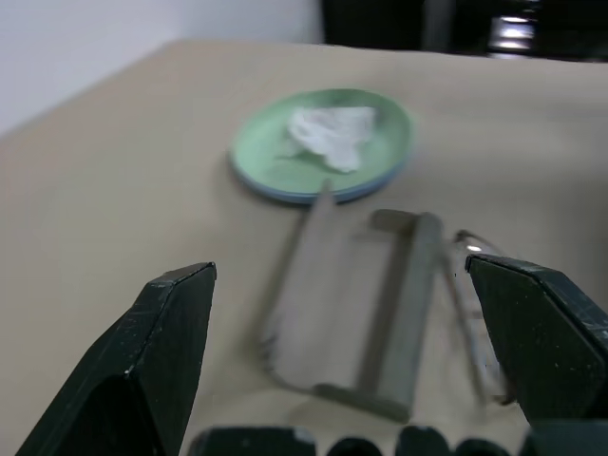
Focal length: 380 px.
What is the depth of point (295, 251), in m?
0.325
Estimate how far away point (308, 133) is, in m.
0.425
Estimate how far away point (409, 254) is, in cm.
27.5
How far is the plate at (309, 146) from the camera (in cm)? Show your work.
True size ≈ 18.6 cm
Opposite edges: (232, 151), (411, 141)
Size in the image = √((411 - 232)² + (151 - 141)²) = 179 px
Distance = focal length · true size / size in the image = 380 · 18.6 / 179 = 39.5 cm
